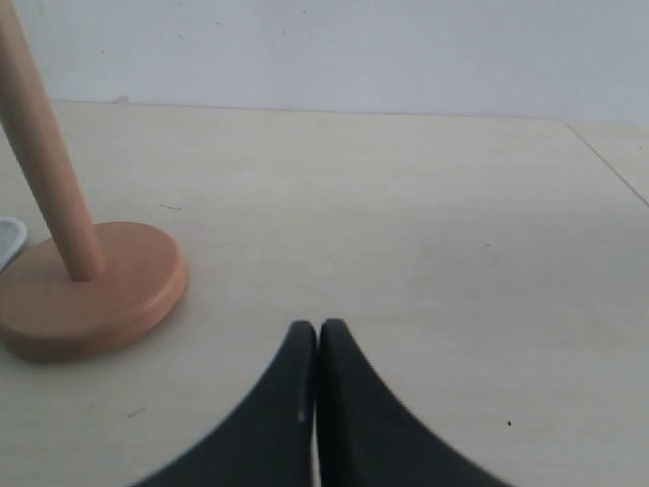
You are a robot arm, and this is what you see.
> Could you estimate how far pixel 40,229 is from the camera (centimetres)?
43 centimetres.
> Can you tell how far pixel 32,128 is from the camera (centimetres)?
27 centimetres.
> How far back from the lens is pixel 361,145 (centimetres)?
59 centimetres.
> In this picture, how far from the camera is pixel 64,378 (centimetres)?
31 centimetres.
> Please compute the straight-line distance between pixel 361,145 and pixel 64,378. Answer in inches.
16 inches.
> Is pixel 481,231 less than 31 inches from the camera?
Yes.
